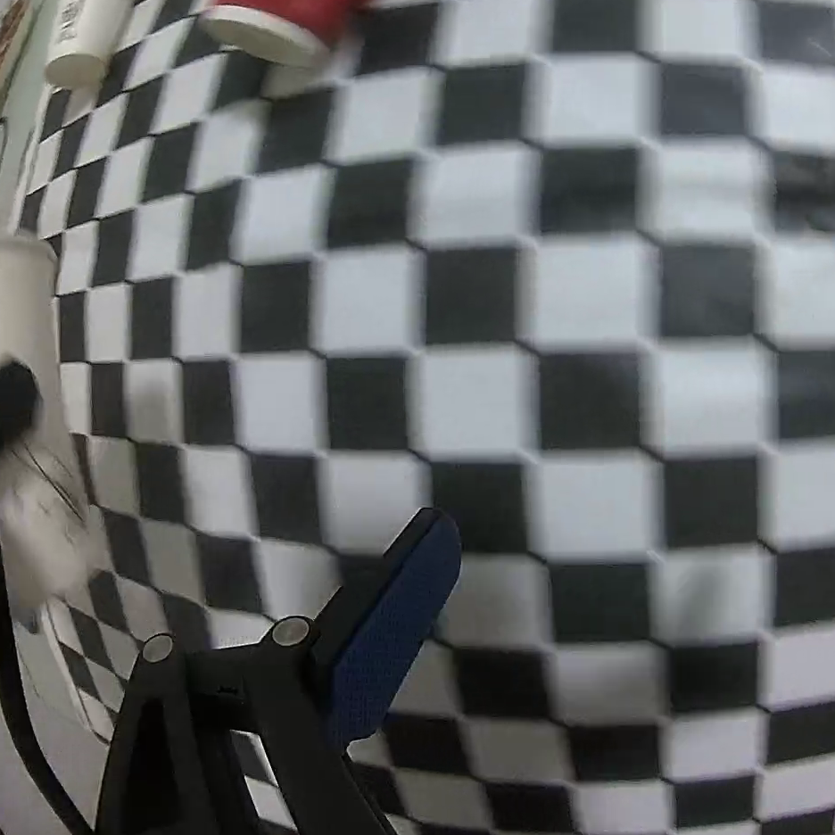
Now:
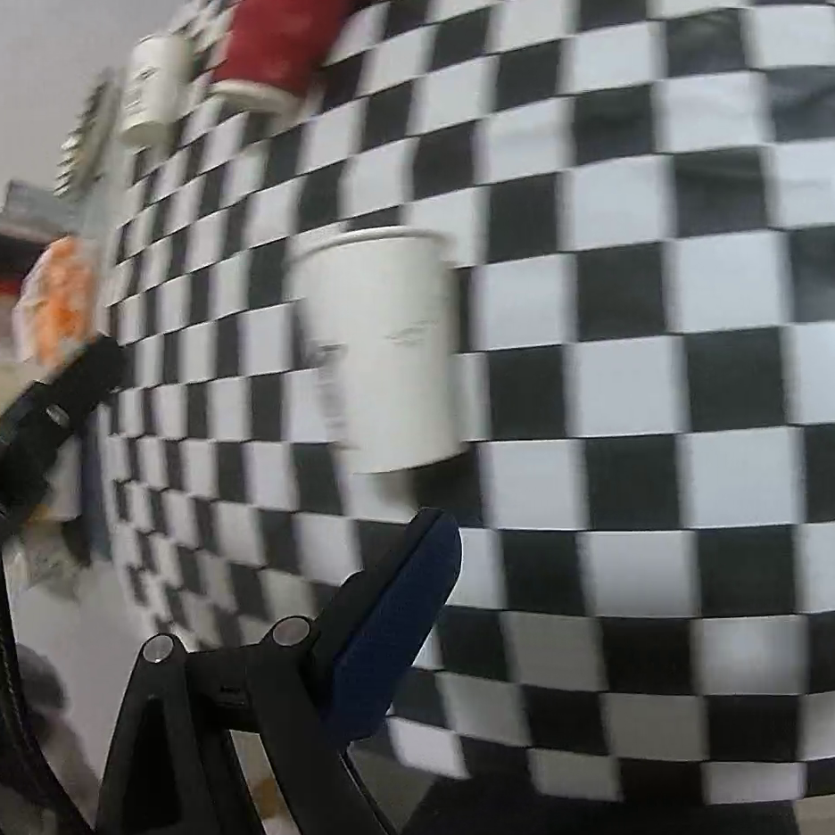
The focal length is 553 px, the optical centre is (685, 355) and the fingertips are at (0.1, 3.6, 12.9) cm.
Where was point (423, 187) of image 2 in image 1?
[555, 225]
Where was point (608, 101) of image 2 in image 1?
[805, 163]
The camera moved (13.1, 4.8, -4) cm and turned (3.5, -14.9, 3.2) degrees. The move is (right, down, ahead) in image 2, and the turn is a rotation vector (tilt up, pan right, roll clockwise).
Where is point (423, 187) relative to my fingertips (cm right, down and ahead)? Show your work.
In image 1: (555, 225)
Lens distortion: too large to triangulate
Estimated depth ≈ 24.1 cm
Right of the camera ≈ -12.9 cm
Down from the camera ≈ -8.3 cm
Offset = (right, down, depth) - fingertips = (-12.9, -8.3, 24.1) - (0.1, 3.6, 12.9) = (-13.0, -11.9, 11.2) cm
Would closing now pinch that exact spot? no
